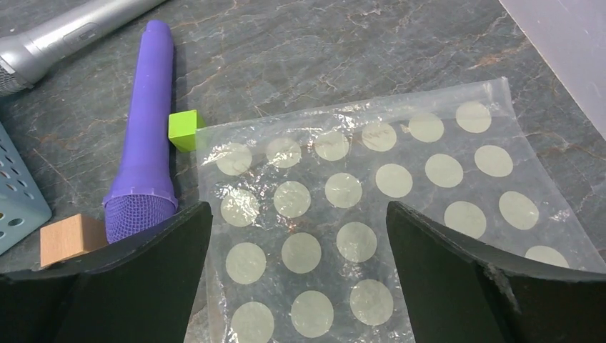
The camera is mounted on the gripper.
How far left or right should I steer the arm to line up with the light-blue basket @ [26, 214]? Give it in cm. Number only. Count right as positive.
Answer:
-20.8
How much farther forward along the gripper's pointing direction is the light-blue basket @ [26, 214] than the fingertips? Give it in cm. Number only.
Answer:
4.1
